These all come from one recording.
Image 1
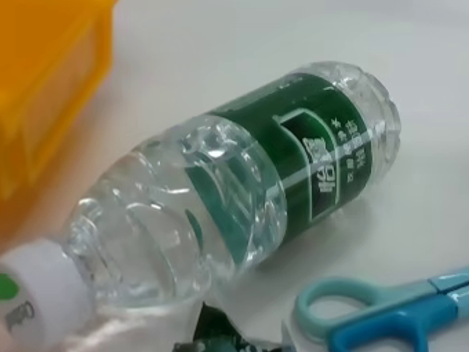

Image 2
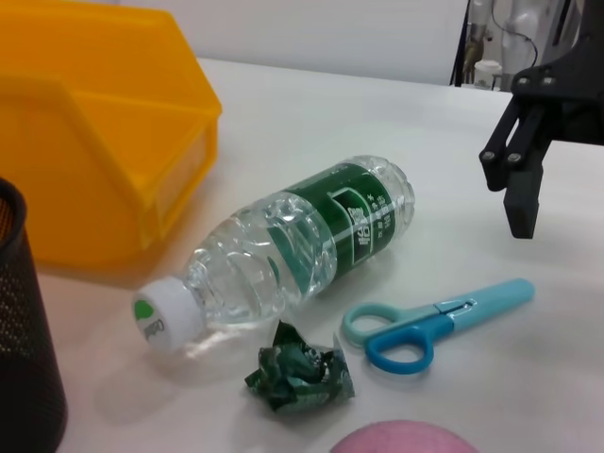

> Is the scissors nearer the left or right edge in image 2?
right
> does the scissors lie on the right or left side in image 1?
right
